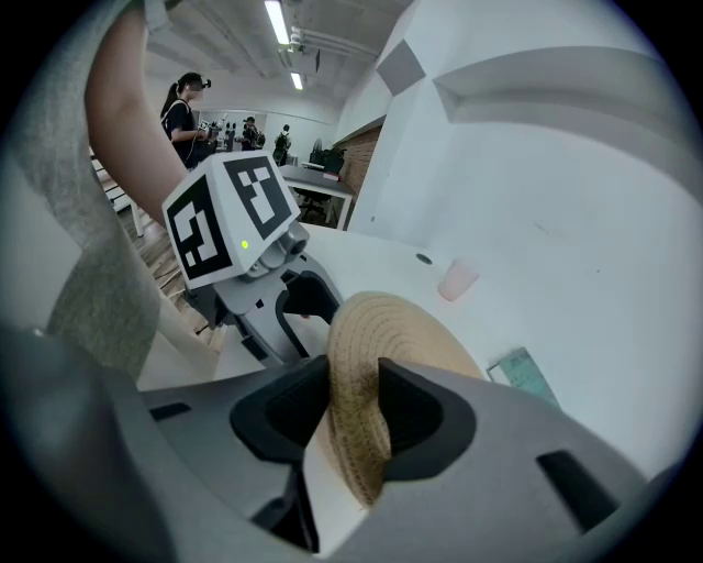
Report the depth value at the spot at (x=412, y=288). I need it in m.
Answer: The camera is 0.413 meters from the spot at (x=412, y=288).
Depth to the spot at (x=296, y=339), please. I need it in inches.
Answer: Maybe 5.0 inches.
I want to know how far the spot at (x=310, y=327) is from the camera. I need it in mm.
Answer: Estimated at 246 millimeters.
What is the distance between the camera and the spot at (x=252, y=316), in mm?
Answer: It's 106 millimeters away.
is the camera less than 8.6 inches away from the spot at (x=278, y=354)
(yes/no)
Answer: yes
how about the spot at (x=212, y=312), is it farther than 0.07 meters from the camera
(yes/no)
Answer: yes
